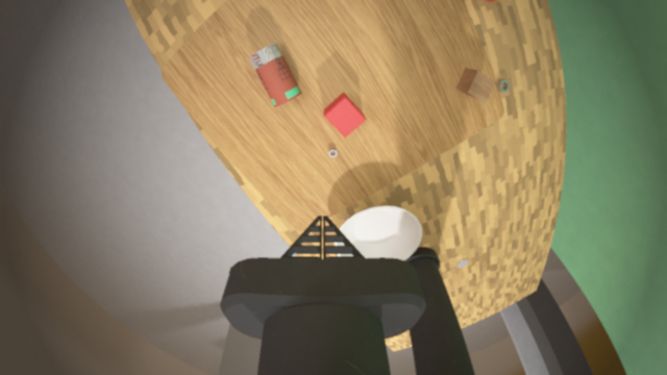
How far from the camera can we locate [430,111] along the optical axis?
26.8cm

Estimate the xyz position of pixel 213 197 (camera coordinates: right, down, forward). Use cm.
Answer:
(-63.5, 5.2, 116.7)

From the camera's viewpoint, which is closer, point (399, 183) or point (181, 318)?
point (399, 183)

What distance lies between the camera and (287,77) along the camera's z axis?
0.221m

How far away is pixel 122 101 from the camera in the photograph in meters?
0.853

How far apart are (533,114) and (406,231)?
272mm

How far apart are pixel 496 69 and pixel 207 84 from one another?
36.0 centimetres

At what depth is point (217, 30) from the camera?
0.689 feet

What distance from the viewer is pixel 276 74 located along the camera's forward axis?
8.44 inches

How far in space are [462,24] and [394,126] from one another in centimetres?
15.6

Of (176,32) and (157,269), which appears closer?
(176,32)

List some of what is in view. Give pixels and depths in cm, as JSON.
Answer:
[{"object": "coin", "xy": [462, 263], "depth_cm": 41.8}, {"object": "bowl", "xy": [383, 232], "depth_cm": 36.1}, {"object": "block", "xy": [344, 115], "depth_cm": 23.9}, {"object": "battery", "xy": [275, 74], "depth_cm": 21.4}, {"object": "nut", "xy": [500, 85], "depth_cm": 23.8}]

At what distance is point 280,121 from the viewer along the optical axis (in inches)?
10.71

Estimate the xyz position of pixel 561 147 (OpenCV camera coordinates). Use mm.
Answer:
(404, -71, 289)

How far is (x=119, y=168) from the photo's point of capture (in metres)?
1.047

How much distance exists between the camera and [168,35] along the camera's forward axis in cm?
20.4

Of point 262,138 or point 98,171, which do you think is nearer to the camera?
point 262,138

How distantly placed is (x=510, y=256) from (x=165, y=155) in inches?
56.59
